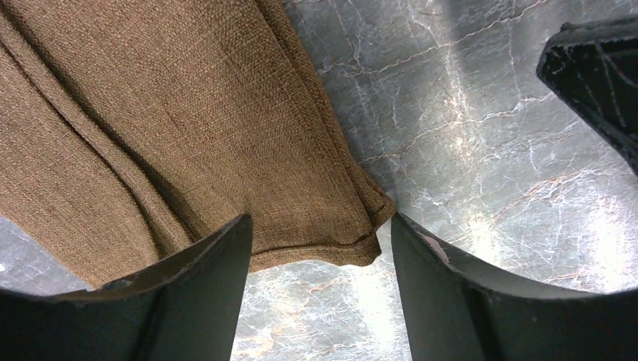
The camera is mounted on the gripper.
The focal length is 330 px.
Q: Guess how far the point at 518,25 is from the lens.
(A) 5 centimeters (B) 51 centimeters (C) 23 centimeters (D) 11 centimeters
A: (D)
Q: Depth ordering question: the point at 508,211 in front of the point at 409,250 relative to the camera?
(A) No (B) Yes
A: (A)
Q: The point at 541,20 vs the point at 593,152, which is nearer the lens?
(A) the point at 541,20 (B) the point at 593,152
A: (A)
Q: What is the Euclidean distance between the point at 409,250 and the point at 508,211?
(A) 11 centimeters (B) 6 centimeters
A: (B)
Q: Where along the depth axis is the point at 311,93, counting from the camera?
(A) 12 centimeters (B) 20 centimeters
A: (A)
